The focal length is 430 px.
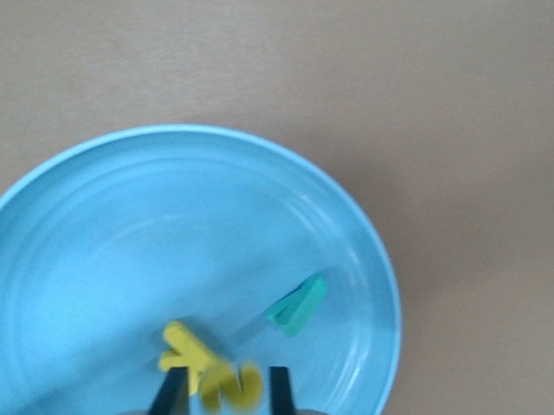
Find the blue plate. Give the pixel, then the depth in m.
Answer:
(62, 280), 0.185 m

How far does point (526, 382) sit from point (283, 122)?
0.679 feet

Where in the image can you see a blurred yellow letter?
[229,384]

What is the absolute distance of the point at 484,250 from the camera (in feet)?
0.765

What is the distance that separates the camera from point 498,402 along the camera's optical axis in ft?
0.816

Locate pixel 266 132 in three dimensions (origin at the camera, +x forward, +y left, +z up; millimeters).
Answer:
(202, 5, 35)

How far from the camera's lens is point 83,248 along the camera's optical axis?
0.608ft

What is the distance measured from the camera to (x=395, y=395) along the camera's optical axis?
23.5 cm

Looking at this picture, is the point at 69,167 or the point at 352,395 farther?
the point at 352,395

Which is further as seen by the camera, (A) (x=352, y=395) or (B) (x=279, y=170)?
(A) (x=352, y=395)

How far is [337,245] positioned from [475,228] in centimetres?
8.2

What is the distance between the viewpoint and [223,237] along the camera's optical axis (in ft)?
0.648

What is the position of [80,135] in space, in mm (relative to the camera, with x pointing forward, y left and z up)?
(185, 86, 32)

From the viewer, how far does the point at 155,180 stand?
0.185m

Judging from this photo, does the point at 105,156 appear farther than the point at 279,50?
No

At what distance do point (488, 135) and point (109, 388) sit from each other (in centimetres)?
22.5

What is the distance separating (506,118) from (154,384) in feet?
0.721

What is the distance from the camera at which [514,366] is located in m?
0.248

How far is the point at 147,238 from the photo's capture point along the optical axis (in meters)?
0.191
